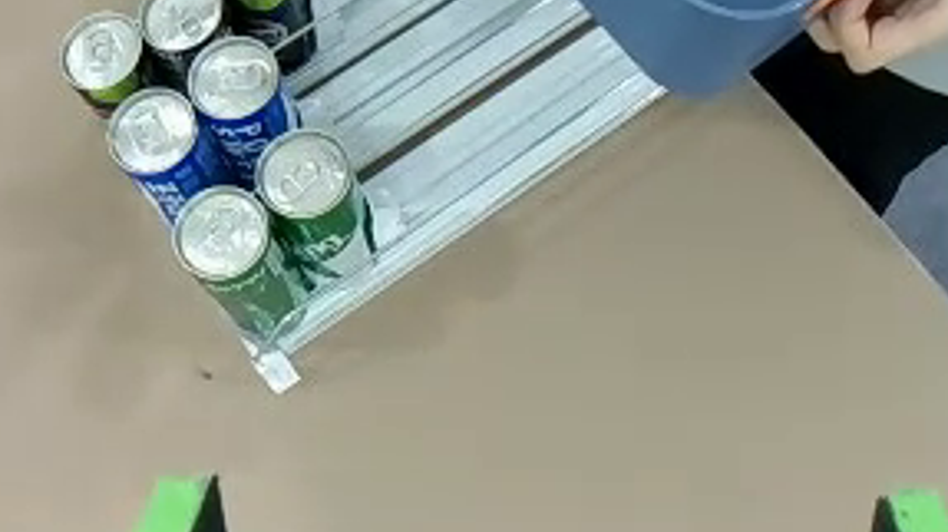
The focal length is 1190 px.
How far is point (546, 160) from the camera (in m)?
0.771
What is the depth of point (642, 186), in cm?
77.2
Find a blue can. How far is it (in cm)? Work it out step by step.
Location: (239, 94)
Edge pixels: (205, 127), (281, 89)
Size in pixels = sqrt((281 - 205)^2 + (127 - 89)^2) = 85 px
Physical size: about 4.7 cm
Distance from the camera = focal length * physical size / size in pixels = 1190 * 4.7 / 85 = 65.8 cm
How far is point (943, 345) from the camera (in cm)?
73.3
